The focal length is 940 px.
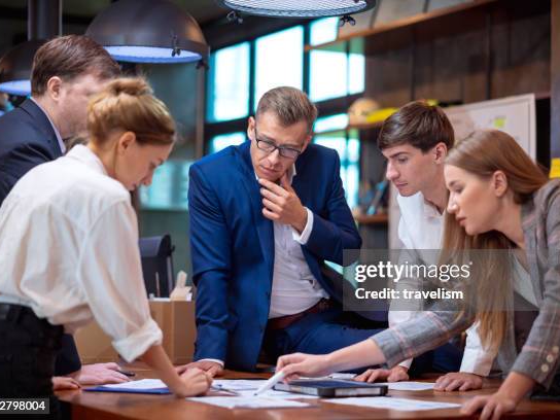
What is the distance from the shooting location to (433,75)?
5912 millimetres

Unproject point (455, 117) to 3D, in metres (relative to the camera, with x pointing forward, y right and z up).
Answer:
(5.29, 0.98, 0.52)

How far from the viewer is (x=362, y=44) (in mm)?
6161

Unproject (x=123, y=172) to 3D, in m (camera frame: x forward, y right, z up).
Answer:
(2.01, -0.33, 0.08)

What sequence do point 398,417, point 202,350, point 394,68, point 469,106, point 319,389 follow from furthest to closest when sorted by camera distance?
point 394,68
point 469,106
point 202,350
point 319,389
point 398,417

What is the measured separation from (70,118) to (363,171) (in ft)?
12.6

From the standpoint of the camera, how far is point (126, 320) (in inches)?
73.9

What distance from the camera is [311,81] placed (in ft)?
25.9

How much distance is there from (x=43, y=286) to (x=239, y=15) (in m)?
1.58

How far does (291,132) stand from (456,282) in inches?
28.9

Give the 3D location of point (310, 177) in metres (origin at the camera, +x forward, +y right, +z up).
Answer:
(3.18, 0.10, 0.11)

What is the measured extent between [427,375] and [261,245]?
0.66 m

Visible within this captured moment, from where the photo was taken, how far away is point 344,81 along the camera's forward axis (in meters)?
7.44

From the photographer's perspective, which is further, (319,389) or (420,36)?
(420,36)

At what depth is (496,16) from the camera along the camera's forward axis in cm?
539

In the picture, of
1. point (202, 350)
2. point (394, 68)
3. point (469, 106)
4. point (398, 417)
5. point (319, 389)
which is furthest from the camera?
point (394, 68)

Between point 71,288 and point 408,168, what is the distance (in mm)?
1400

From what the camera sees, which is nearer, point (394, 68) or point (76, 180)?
point (76, 180)

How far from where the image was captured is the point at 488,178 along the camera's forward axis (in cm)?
213

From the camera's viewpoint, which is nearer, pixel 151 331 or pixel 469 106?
pixel 151 331

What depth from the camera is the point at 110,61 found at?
2.61 m

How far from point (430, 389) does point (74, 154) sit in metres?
1.11

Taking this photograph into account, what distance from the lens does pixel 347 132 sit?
6185 millimetres
